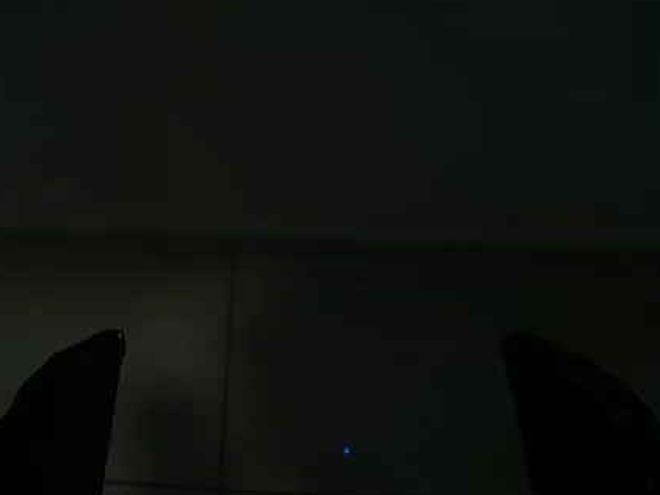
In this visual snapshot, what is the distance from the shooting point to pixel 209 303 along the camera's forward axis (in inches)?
25.60

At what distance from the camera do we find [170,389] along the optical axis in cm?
63.3

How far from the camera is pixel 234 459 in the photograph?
0.625 m

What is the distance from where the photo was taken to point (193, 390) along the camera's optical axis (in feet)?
2.081

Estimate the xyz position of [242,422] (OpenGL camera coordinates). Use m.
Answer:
(-0.090, -0.180, -0.632)

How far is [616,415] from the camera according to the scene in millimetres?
81

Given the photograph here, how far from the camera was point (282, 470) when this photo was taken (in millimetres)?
626

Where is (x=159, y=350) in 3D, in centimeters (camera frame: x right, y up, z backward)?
(-17.9, -10.8, -63.9)

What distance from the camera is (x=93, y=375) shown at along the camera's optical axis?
0.093m

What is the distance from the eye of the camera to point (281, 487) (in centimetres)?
62.2

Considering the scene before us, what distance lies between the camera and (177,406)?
63.0 centimetres

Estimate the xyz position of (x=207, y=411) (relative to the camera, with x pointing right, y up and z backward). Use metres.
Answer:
(-0.126, -0.170, -0.632)
